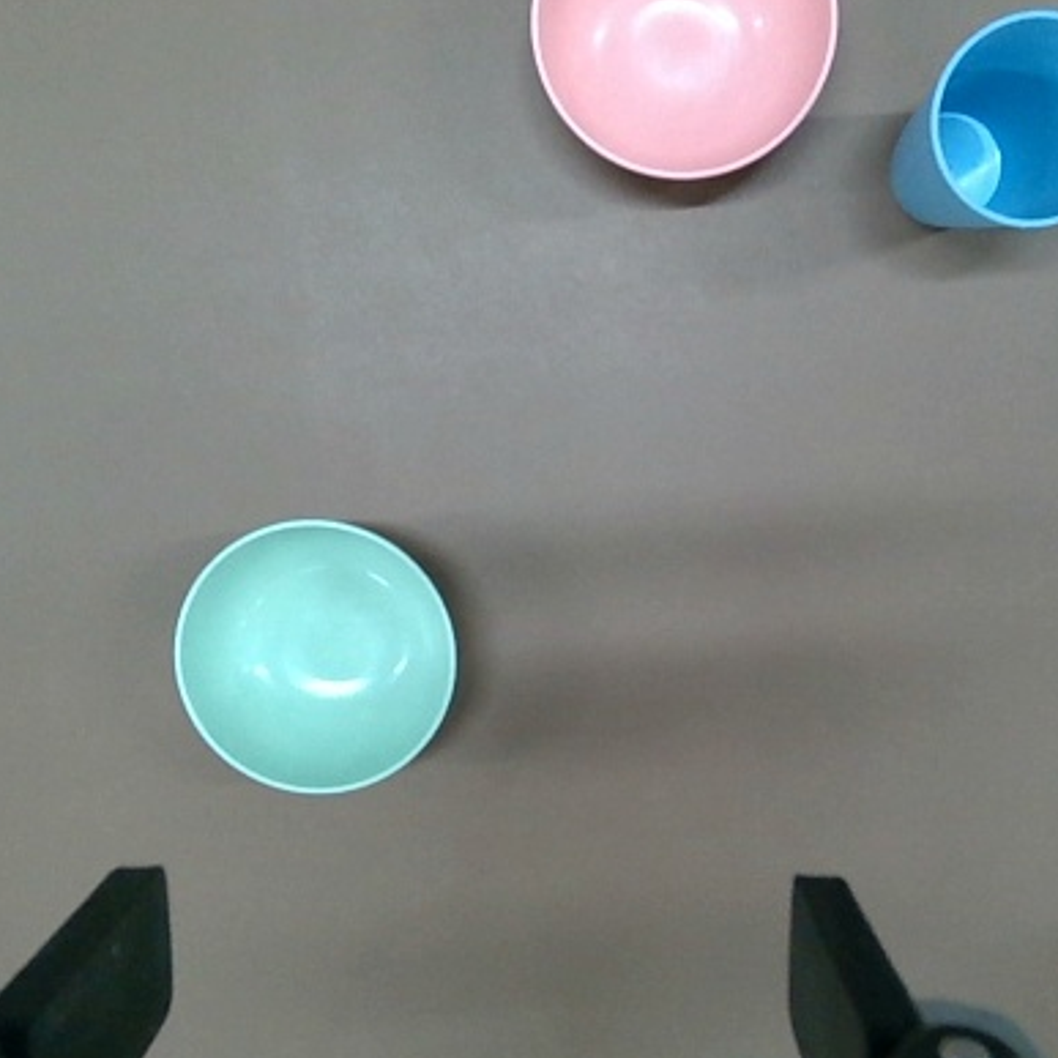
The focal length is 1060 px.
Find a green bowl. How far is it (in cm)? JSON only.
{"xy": [313, 632], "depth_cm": 55.8}
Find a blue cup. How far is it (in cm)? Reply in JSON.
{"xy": [1023, 138], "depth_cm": 49.3}
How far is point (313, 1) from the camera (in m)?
0.519
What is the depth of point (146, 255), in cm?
53.7
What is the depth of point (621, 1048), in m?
0.589
